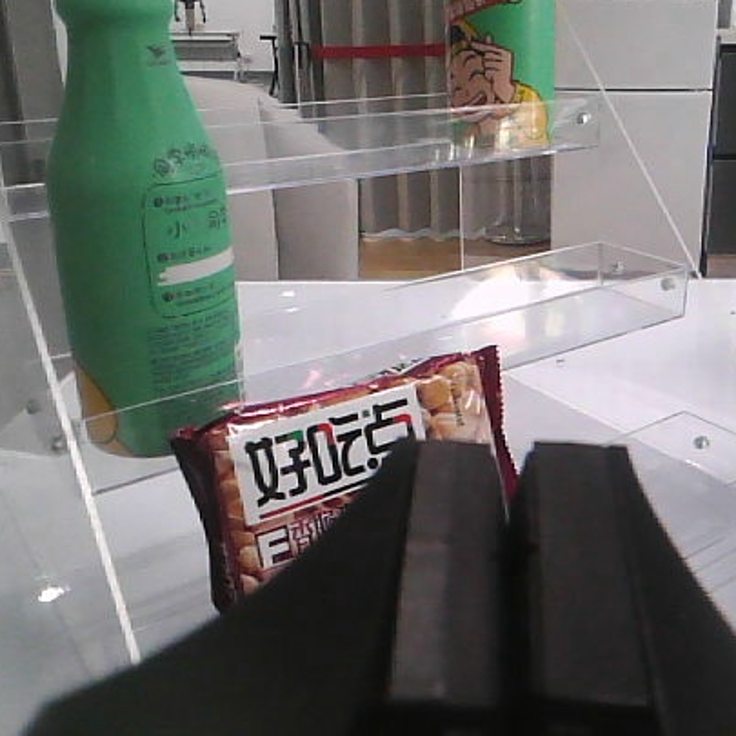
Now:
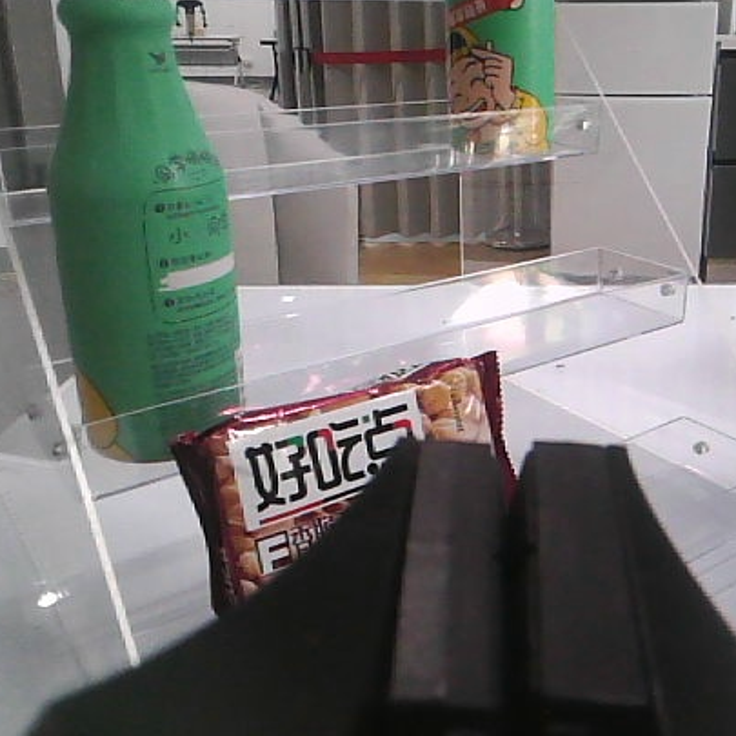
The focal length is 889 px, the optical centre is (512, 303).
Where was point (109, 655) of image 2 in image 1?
[110, 650]
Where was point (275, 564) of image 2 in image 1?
[275, 558]
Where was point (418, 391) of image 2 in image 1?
[418, 386]
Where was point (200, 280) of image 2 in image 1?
[199, 275]
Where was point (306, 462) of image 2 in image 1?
[306, 457]
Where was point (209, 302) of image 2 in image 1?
[208, 297]
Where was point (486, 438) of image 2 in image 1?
[486, 434]
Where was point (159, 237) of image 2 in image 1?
[157, 231]
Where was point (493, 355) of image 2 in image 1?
[493, 349]
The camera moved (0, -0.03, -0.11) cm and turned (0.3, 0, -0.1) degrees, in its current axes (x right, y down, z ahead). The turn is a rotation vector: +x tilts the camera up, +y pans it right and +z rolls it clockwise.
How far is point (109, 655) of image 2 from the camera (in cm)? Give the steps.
Match in image 1: (110, 650)
Lens distortion: small
With the camera's turn undone = (110, 650) rotated by (-0.3, 0, 0.1) degrees = (109, 655)
Shift in x = 109 - 109 = 0 px, too small to triangulate
Depth by eye ≈ 40.4 cm
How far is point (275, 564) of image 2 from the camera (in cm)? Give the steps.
Match in image 1: (275, 558)
Lens distortion: small
With the camera's turn undone = (275, 558) rotated by (-0.3, 0, 0.1) degrees = (274, 563)
Shift in x = 274 - 275 = -1 px, too small to triangulate
Depth by eye ≈ 33.4 cm
